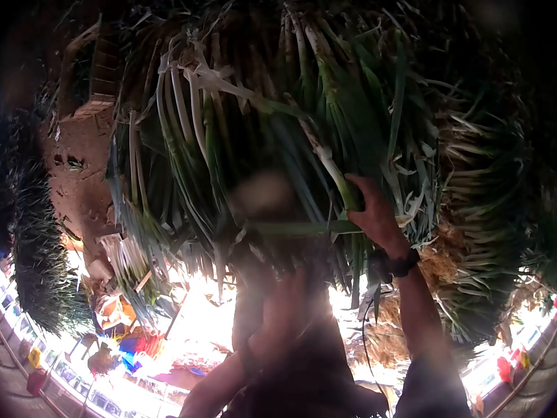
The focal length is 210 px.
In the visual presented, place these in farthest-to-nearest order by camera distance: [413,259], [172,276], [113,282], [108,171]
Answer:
[172,276] → [113,282] → [108,171] → [413,259]

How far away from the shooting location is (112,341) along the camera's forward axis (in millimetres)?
1330

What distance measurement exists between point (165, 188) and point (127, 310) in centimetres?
163.9

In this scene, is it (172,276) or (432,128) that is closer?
(432,128)

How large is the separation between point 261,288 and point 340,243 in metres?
0.261

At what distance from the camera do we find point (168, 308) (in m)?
1.100

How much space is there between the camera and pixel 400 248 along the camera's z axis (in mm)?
325

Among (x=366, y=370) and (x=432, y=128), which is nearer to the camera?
(x=432, y=128)

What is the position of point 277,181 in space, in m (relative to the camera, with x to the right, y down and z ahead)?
(-0.002, -0.067, 0.520)

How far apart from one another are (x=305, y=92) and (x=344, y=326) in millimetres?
1699

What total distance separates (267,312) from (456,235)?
1077 millimetres

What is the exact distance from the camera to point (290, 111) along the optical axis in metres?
0.469

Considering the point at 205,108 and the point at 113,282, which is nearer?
the point at 205,108

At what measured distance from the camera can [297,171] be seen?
503 millimetres

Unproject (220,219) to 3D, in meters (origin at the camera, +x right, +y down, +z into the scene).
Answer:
(-0.144, 0.025, 0.516)

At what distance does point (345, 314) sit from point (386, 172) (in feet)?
4.585

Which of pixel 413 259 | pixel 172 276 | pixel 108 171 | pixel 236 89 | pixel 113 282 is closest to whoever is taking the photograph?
pixel 413 259

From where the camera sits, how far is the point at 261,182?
520 mm

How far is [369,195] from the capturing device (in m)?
0.370

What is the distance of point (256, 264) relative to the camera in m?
0.602

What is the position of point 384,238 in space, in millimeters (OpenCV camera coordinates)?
(190, 53, 348)

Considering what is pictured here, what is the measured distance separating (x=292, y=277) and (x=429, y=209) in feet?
1.768

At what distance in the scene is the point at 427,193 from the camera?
1.778ft
